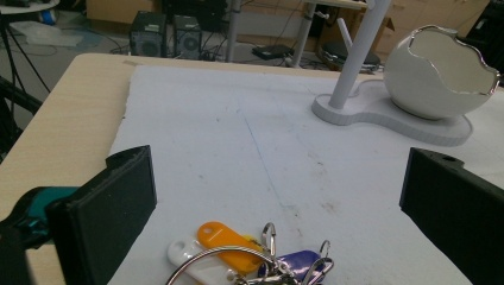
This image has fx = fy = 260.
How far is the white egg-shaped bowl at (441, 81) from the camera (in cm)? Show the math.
Real span ≈ 12.6 cm
Opposite edges: (398, 45), (475, 109)
Span in pixels = √((475 - 398)² + (109 - 45)²) = 100 px
Depth = focal length × real span / span in pixels = 260 × 12.6 / 100 = 32.8 cm
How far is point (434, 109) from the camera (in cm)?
34.0
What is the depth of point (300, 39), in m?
2.061
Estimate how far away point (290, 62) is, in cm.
226.2
